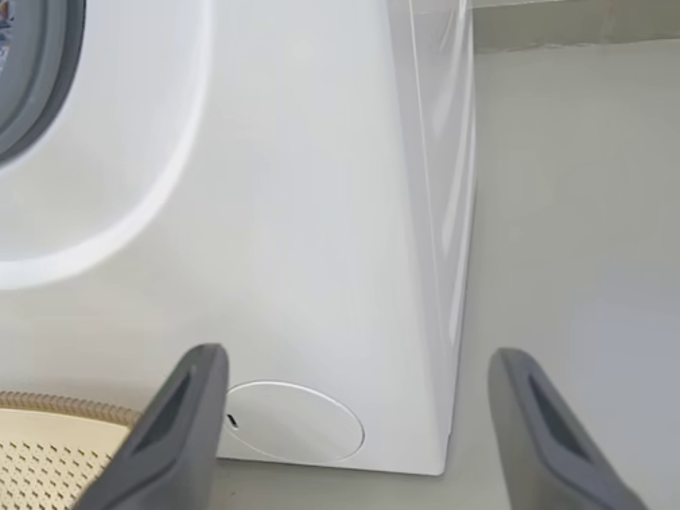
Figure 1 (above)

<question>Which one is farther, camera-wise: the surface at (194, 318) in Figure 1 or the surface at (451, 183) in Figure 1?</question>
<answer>The surface at (451, 183) in Figure 1, I'd say.</answer>
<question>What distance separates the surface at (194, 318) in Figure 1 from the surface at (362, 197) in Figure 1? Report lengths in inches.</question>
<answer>It comes to 5.9 inches.</answer>
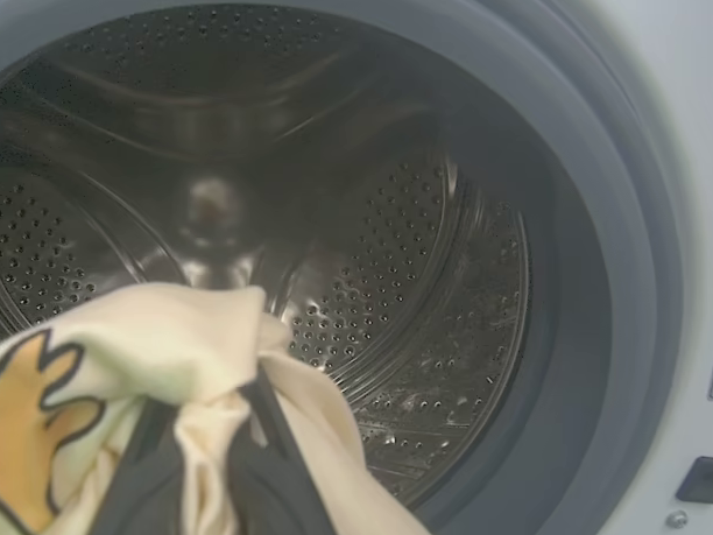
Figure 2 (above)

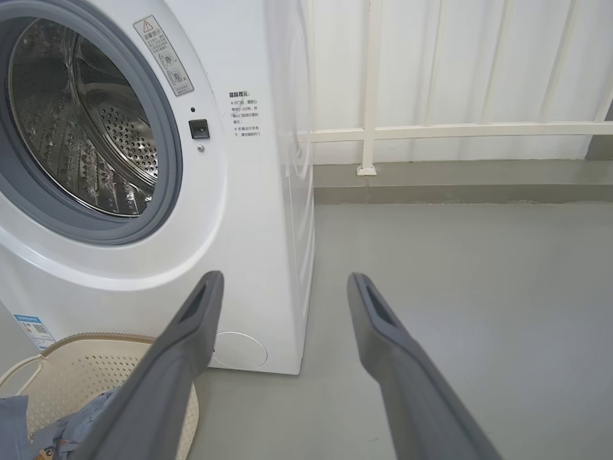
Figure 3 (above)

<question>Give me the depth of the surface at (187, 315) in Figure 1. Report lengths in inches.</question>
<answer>15.9 inches.</answer>
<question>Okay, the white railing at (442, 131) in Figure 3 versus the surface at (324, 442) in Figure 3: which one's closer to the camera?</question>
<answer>The surface at (324, 442) in Figure 3 is closer.</answer>
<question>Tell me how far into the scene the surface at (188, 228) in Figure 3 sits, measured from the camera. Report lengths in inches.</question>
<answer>I'd say 17.0 inches.</answer>
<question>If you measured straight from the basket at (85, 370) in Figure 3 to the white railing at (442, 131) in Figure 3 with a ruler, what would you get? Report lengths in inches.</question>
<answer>roughly 46.5 inches</answer>
